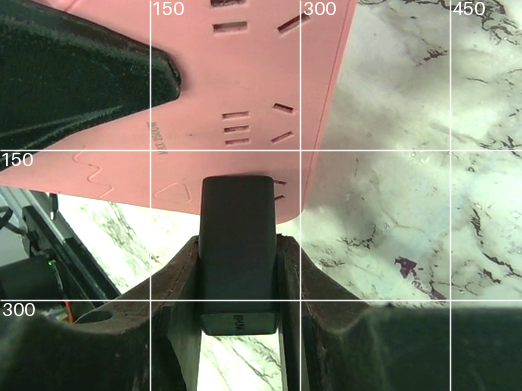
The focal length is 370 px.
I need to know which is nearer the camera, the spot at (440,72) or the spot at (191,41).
I'd say the spot at (191,41).
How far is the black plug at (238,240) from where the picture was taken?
0.121 metres.
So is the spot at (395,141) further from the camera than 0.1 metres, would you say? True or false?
True.
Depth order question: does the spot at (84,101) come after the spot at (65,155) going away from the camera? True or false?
False.
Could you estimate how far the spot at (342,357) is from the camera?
Maybe 0.047 metres.
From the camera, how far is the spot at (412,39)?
Roughly 0.139 metres from the viewpoint.
